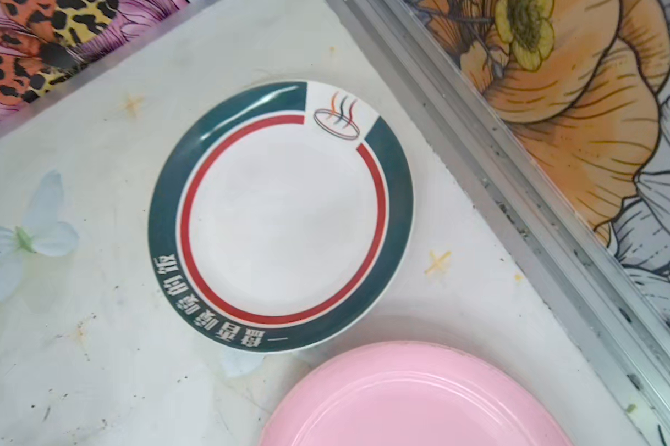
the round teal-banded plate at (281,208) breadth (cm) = 20.1
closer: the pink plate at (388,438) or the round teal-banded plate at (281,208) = pink plate
